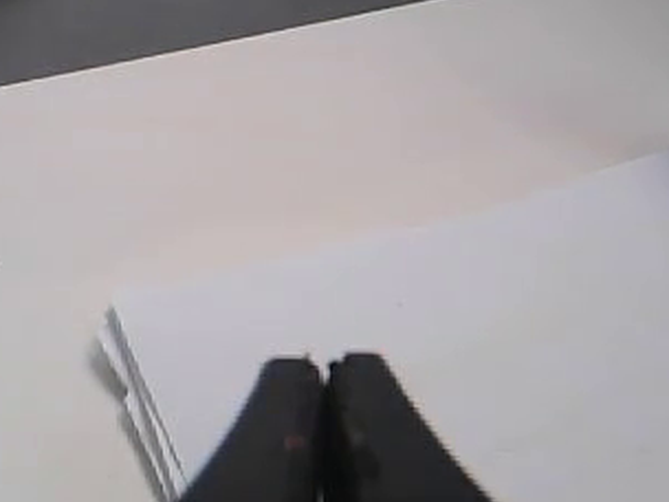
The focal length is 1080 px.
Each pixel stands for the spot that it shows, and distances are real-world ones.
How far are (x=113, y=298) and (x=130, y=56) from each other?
0.560 meters

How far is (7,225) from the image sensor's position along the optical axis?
539 mm

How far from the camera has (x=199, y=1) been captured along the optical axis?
100.3cm

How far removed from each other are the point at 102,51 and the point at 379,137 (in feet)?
1.524

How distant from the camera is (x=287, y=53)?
709 mm

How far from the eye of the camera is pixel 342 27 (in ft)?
2.438

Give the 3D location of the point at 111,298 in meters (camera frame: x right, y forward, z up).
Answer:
(-0.099, 0.482, -0.021)

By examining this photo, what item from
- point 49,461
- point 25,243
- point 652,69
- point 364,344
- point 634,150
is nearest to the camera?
point 49,461

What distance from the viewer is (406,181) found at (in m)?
0.560

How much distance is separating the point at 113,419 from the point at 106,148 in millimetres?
229

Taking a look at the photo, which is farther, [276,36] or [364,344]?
[276,36]

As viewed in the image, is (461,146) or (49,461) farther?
(461,146)

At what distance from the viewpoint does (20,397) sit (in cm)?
42.9

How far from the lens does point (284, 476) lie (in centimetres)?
9.0

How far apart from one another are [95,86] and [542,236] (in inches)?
12.41

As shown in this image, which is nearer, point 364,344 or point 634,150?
point 364,344

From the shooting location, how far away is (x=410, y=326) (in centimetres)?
44.7

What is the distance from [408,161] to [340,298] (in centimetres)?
13.6

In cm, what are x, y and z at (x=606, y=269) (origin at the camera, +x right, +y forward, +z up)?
(11.8, 47.7, -0.8)

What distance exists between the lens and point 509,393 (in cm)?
41.3

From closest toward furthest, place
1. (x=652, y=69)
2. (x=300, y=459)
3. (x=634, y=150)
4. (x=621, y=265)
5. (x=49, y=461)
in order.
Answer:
(x=300, y=459), (x=49, y=461), (x=621, y=265), (x=634, y=150), (x=652, y=69)

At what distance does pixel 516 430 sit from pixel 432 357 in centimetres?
4.9

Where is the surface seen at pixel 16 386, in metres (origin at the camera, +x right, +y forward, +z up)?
(-0.127, 0.434, -0.054)
